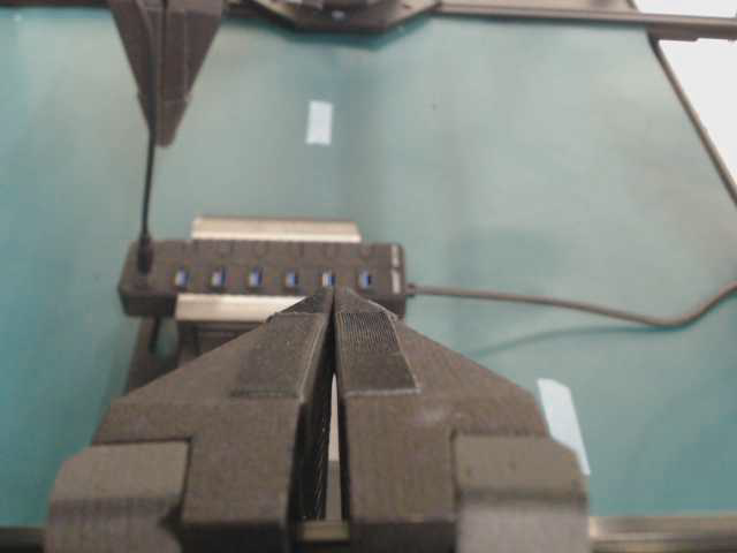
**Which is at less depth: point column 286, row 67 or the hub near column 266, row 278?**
The hub near column 266, row 278

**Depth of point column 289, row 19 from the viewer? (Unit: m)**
0.686 meters

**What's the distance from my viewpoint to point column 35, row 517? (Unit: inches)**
14.2 inches

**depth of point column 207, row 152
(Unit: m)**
0.561 meters

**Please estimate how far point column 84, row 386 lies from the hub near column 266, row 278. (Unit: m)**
0.120 meters

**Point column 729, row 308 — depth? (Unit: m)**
0.474 meters

